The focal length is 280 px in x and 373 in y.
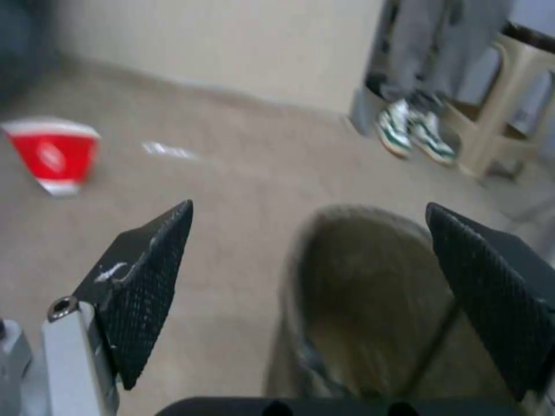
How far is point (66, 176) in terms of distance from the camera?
585mm

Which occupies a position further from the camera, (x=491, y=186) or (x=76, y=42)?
(x=491, y=186)

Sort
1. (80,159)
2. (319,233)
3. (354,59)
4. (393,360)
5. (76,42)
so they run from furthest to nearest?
(354,59) → (76,42) → (80,159) → (393,360) → (319,233)

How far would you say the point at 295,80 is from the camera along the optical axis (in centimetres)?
118.8

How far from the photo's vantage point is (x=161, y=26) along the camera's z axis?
3.347ft

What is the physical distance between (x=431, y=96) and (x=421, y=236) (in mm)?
1017

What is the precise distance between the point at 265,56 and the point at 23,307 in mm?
963

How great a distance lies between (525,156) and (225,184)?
129.4 cm

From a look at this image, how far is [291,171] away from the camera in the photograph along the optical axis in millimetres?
884

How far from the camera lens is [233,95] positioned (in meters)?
1.156

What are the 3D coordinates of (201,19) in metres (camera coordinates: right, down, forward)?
(-0.271, -0.525, 1.029)

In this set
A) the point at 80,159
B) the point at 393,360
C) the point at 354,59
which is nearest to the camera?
the point at 393,360

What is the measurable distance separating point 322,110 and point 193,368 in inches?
40.92

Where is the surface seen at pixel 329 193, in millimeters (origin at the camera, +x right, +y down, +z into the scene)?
(161, -39, 854)

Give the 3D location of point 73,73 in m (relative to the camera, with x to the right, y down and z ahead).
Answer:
(-0.693, -0.354, 0.960)

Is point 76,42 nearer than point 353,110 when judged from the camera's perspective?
Yes

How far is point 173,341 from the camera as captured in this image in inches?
17.97

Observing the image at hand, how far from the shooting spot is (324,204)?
2.655 feet

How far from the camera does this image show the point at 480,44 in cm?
101.6

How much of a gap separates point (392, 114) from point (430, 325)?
98.1 cm

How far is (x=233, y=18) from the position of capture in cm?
104.4

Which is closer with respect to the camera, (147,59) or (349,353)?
(349,353)

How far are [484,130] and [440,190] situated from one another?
32.9 cm
